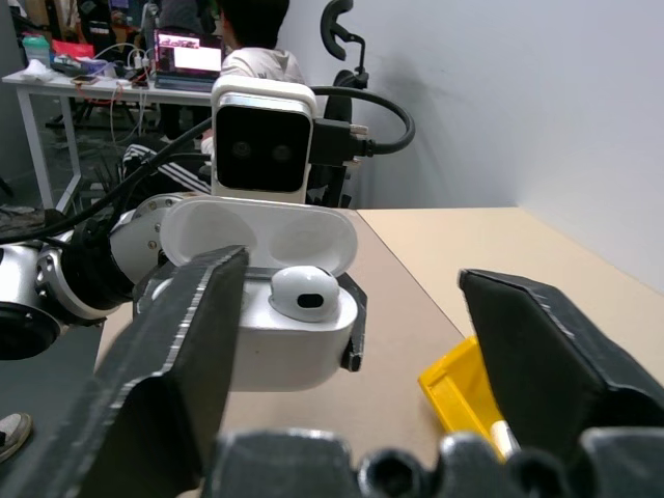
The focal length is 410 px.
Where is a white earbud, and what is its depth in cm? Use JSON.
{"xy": [305, 291], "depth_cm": 12.4}
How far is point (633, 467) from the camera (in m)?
0.05
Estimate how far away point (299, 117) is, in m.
0.16
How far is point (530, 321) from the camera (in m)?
0.07
